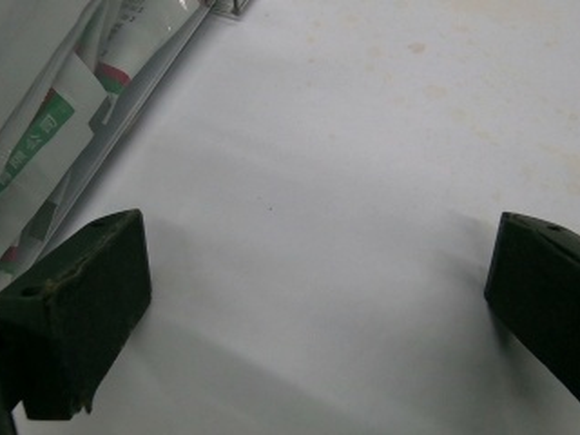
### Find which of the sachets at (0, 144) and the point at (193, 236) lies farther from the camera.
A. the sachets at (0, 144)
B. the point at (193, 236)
B

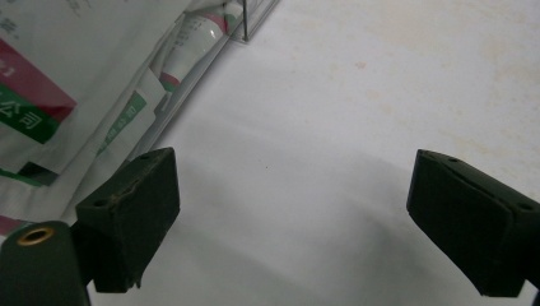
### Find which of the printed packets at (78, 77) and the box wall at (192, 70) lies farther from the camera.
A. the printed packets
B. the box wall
B

